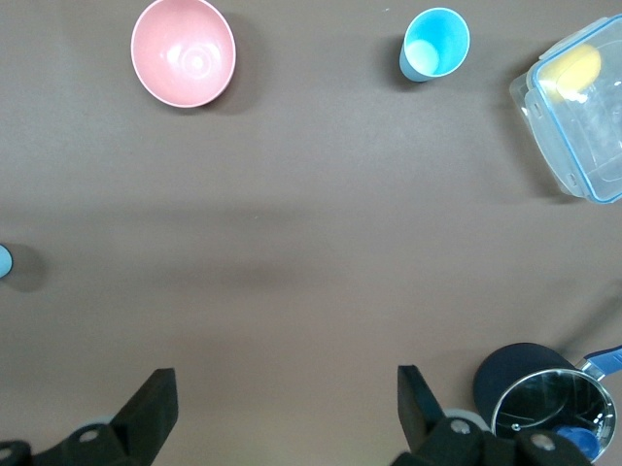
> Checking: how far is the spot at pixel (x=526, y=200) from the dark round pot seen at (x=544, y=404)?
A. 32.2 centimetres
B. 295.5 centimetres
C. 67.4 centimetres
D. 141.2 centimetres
A
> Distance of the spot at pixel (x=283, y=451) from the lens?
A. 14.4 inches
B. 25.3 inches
B
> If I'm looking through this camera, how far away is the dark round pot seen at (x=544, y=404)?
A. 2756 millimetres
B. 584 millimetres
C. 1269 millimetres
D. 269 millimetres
B
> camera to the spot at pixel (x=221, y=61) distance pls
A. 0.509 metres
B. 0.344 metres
A
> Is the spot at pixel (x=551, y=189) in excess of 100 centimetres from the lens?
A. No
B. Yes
A
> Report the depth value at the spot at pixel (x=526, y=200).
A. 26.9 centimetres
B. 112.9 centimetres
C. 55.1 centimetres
C
